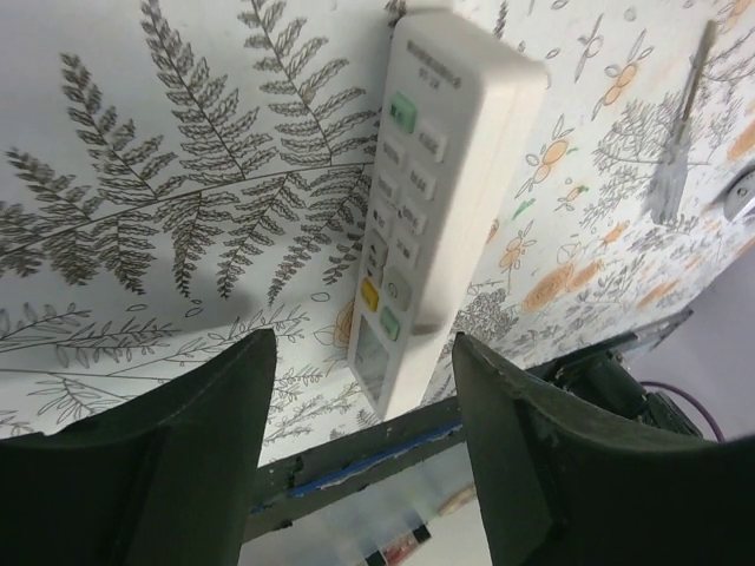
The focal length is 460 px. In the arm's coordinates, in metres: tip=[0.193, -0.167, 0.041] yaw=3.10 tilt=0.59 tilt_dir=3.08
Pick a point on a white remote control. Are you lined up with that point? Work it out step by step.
White remote control: pixel (463, 99)
Where the gripper would land: (320, 286)
Offset right in the picture ≈ 0.022 m
Offset up in the picture ≈ 0.079 m
Picture right, in the arm's axes = (cos(yaw), sin(yaw)) = (cos(3.10), sin(3.10)) = (-0.999, 0.042)
Picture up, in the arm's axes = (-sin(yaw), cos(yaw)) = (-0.042, -0.999)
Move = offset right · picture right + offset up · picture up = 0.022 · (-0.999, 0.042) + 0.079 · (-0.042, -0.999) = (-0.025, -0.078) m
New position = tip + move = (0.193, -0.167) + (-0.025, -0.078) = (0.168, -0.245) m
Distance to move = √((-0.025)² + (-0.078)²) = 0.082 m
Lined up (within 0.02 m)? 0.082 ≥ 0.02, so no
